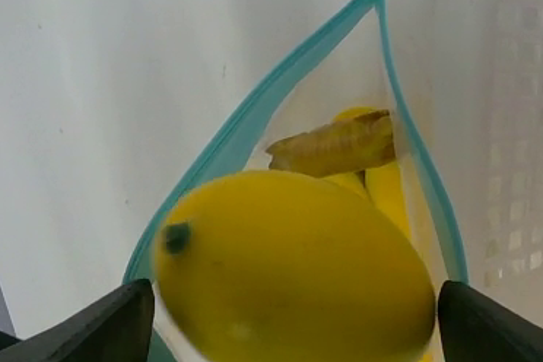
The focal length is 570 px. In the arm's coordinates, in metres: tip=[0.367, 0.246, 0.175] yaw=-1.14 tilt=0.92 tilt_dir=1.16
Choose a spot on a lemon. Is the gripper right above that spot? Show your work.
Lemon: at (295, 288)
Where the gripper would land: (293, 295)
Gap right in the image ≈ 0.013 m
Gap up in the image ≈ 0.008 m
Image right, in the arm's axes = (cos(yaw), sin(yaw)) = (cos(-1.14), sin(-1.14)) = (0.418, -0.909)
Image up, in the arm's axes = (-sin(yaw), cos(yaw)) = (0.909, 0.418)
Move = gap right * image right + gap up * image up = 0.013 * (0.418, -0.909) + 0.008 * (0.909, 0.418) = (0.013, -0.008) m
New position = tip + move = (0.367, 0.246) + (0.013, -0.008) = (0.380, 0.238) m
Distance to move = sqrt(0.013^2 + (-0.008)^2) = 0.015 m
Lined up (within 0.02 m)? 0.015 < 0.02, so yes
